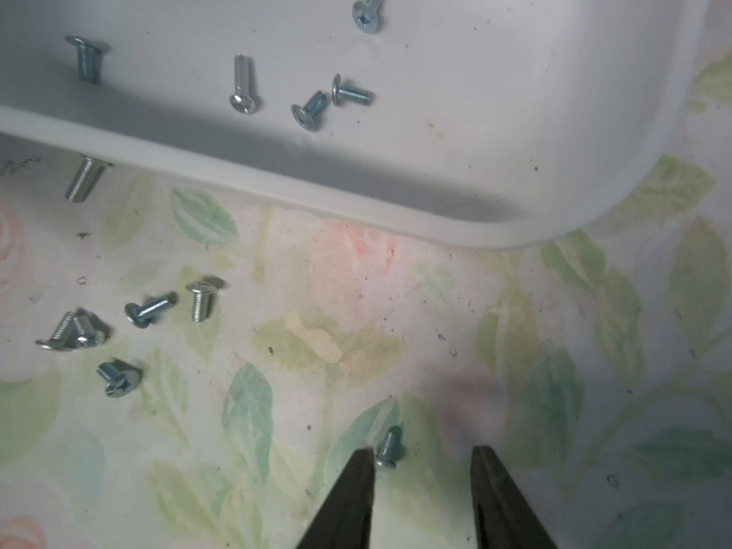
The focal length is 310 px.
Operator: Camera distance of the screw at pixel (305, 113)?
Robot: 14.0cm
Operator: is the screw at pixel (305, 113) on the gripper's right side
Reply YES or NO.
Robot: NO
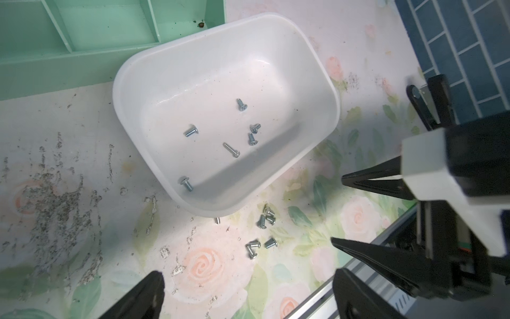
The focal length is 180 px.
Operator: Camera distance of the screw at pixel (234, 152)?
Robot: 24.3cm
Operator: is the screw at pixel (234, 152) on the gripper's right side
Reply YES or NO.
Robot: NO
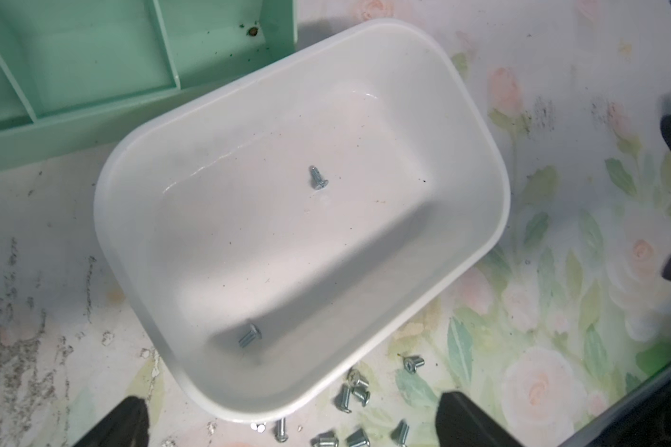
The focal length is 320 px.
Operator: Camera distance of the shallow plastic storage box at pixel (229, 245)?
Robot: 23.3cm
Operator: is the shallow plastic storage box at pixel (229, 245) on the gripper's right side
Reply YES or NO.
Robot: NO
